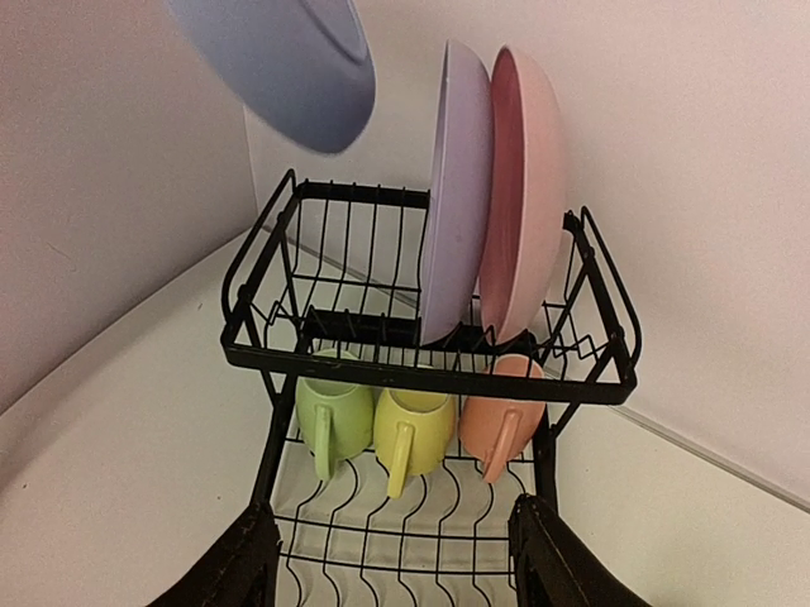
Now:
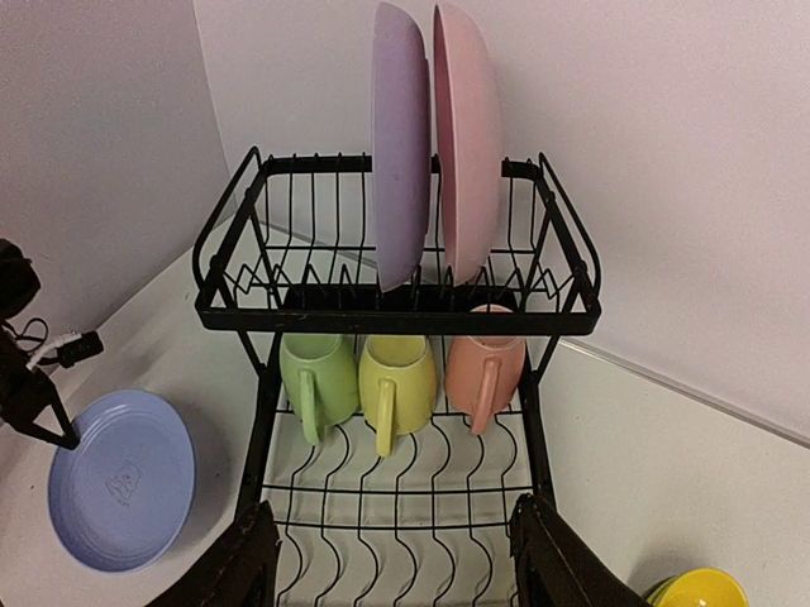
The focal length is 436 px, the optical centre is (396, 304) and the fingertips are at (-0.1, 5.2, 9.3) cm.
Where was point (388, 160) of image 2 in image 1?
[452, 220]
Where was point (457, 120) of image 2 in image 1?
[529, 187]
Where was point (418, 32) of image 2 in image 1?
[485, 74]
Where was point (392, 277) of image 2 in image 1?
[436, 335]
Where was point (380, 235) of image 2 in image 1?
[432, 294]
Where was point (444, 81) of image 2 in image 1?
[515, 136]
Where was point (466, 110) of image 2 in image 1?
[538, 177]
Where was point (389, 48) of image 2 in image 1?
[462, 95]
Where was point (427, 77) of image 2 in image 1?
[492, 123]
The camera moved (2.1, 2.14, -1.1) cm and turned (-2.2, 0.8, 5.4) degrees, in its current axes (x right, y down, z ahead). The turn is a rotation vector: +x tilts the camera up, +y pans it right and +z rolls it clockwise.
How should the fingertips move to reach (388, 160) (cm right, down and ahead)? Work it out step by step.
Same point in image 1: (452, 220)
Lens distortion: small
Corrected for the turn = (452, 220) rotated by (2.2, -0.8, -5.4) degrees = (437, 198)
Shift in x = 437 − 388 = 49 px
Pixels from centre = 437 − 396 = 41 px
Depth = (focal length × move right − pixels from centre × move ahead) ÷ shift = (436 × 2.1 − 41 × (-1.1)) ÷ 49 = (915.6 − (-45.1)) ÷ 49 = 960.7 ÷ 49 = 19.6 cm
Right of the camera ≈ -0.4 cm
Down from the camera ≈ -6.7 cm
From the fingertips = (right, down, depth) − fingertips = (-0.4, -6.7, 19.6) − (-0.1, 5.2, 9.3) = (-0.3, -11.9, 10.3) cm
Between the fingers? no
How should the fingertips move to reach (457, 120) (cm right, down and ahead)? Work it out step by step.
Same point in image 1: (529, 187)
Lens distortion: small
Corrected for the turn = (529, 187) rotated by (2.2, -0.8, -5.4) degrees = (511, 158)
Shift in x = 511 − 457 = 54 px
Pixels from centre = 511 − 396 = 115 px
Depth = (focal length × move right − pixels from centre × move ahead) ÷ shift = (436 × 2.1 − 115 × (-1.1)) ÷ 54 = (915.6 − (-126.5)) ÷ 54 = 1042.1 ÷ 54 = 19.3 cm
Right of the camera ≈ 2.9 cm
Down from the camera ≈ -8.7 cm
From the fingertips = (right, down, depth) − fingertips = (2.9, -8.7, 19.3) − (-0.1, 5.2, 9.3) = (3.0, -13.9, 10.0) cm
Between the fingers? no
